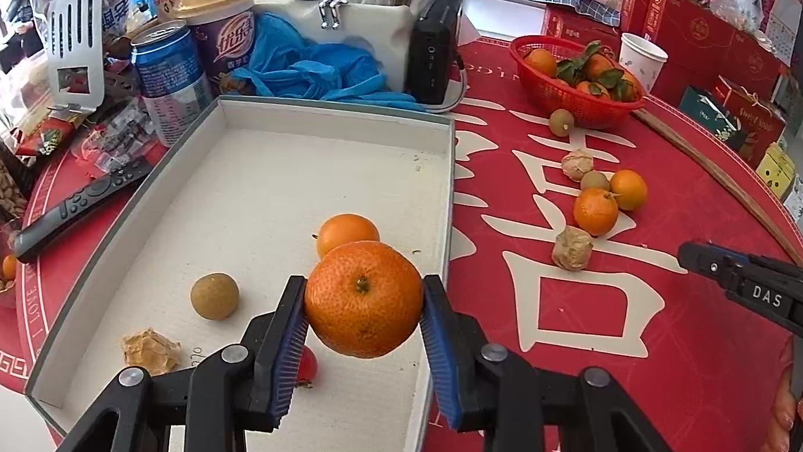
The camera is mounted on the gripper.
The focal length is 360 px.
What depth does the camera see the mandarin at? I'd say 95 millimetres.
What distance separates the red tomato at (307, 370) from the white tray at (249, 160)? Around 184 millimetres, point to point.
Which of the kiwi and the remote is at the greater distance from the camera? It's the remote.
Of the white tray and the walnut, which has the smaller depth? The walnut is nearer.
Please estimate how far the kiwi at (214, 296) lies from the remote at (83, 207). Roughly 172 millimetres in a straight line.
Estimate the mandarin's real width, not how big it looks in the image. About 35 millimetres, judging by the image.
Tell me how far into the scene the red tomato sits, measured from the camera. About 153 millimetres.
